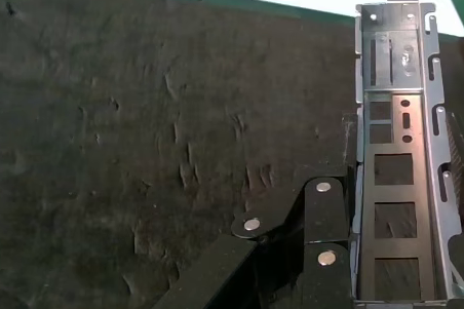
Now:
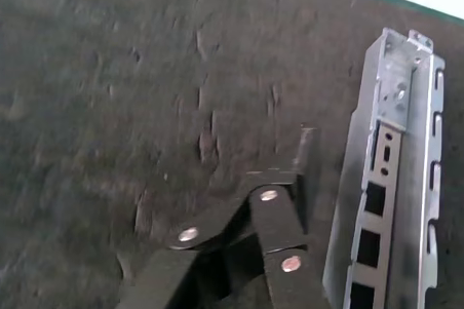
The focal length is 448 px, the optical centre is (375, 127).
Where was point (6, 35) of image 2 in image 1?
[0, 102]
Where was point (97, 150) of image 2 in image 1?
[93, 191]
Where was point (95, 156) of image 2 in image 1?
[93, 196]
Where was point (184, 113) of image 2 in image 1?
[163, 149]
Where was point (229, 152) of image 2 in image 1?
[207, 177]
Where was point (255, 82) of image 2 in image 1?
[222, 113]
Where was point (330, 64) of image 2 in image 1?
[286, 87]
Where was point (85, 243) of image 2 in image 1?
[95, 270]
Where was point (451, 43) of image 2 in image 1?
hidden
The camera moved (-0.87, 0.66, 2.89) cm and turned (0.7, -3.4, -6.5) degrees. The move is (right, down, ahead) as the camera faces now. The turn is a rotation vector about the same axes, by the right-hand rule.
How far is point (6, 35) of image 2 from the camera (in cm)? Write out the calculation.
In image 1: (0, 102)
Lens distortion: too large to triangulate
Depth by eye ≈ 13.4 cm
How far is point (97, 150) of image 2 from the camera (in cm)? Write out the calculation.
In image 1: (93, 191)
Lens distortion: small
With the camera's turn undone = (93, 191) rotated by (-0.7, 3.4, 6.5) degrees = (123, 164)
Disparity in x = 123 - 97 = 26 px
Pixels from centre = 123 - 375 = -252 px
Depth = (focal length · move right - pixels from centre · move ahead) / disparity = (448 · (-0.87) - (-252) · 2.89) / 26 = (-389.76 - (-728.28)) / 26 = 338.52 / 26 = 13.0 cm
